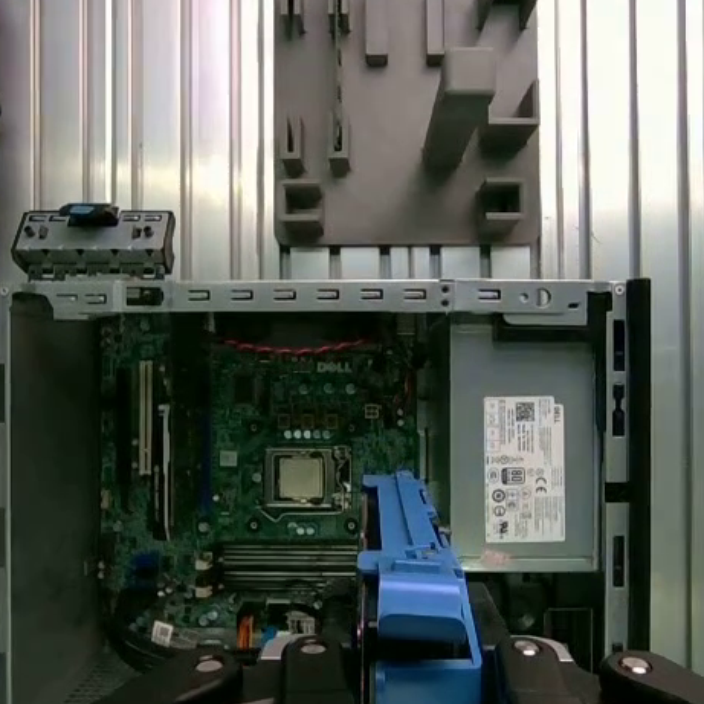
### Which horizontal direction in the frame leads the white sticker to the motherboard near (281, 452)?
left

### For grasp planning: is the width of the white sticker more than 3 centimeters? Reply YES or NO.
YES

